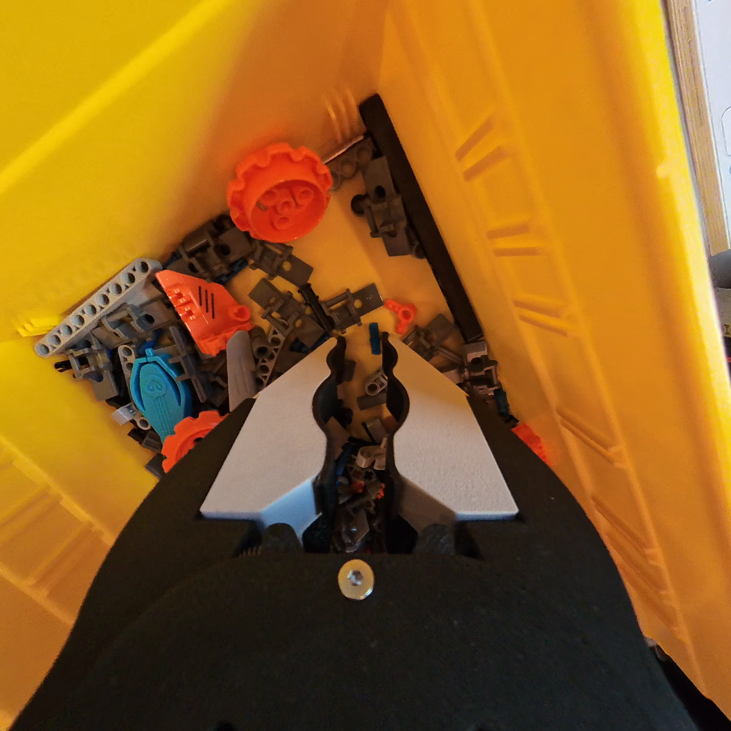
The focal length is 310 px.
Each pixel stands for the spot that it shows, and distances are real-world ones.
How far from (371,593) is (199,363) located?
0.140 metres

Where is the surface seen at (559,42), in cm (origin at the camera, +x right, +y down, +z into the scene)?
(2.9, -4.9, 4.6)

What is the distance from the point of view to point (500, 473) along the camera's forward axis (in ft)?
0.235

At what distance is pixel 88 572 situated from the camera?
12.5 cm

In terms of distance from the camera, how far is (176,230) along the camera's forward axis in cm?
12.4

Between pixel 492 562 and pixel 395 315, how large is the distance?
0.372 feet

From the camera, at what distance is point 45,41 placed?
1.91 inches

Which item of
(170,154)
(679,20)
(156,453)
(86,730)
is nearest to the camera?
(86,730)

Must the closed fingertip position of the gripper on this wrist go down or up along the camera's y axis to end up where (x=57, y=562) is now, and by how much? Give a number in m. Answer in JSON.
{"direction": "down", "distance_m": 0.090}

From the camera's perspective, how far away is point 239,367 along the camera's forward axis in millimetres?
143

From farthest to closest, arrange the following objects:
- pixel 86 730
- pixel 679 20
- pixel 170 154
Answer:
pixel 679 20 → pixel 170 154 → pixel 86 730

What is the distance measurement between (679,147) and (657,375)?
0.138 feet

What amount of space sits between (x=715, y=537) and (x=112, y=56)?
0.163 metres

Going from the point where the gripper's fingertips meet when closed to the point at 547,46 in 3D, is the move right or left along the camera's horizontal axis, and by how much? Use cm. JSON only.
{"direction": "right", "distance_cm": 2.9}

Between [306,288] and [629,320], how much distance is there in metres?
0.116

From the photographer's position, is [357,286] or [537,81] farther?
[357,286]

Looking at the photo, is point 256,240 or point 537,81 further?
point 256,240

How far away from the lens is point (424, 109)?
0.290 ft

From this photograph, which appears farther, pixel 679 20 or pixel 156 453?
pixel 156 453

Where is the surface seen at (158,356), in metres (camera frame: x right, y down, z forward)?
(-0.097, -0.004, 0.144)

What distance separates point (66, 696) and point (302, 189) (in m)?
0.132

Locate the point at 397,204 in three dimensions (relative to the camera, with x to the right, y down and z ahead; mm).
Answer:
(12, -63, 120)

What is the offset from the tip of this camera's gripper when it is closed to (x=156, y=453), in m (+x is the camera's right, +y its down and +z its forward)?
(-0.115, 0.063, 0.017)

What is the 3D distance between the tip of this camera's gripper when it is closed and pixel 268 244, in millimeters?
60

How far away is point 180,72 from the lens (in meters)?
0.065

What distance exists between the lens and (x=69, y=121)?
6.2 centimetres

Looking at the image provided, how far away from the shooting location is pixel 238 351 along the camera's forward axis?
0.460 ft
